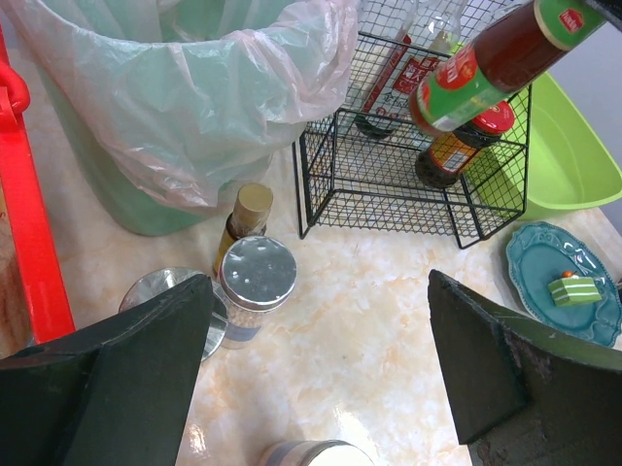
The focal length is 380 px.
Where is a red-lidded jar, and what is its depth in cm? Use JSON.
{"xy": [439, 165], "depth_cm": 50.7}
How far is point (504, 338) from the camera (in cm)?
8.6
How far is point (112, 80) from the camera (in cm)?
20.8
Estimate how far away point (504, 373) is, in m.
0.085
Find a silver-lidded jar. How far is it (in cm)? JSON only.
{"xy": [258, 267], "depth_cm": 28.3}
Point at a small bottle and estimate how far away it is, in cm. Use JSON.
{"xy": [247, 220], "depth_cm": 31.4}
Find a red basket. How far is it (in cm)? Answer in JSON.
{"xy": [40, 271], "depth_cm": 15.9}
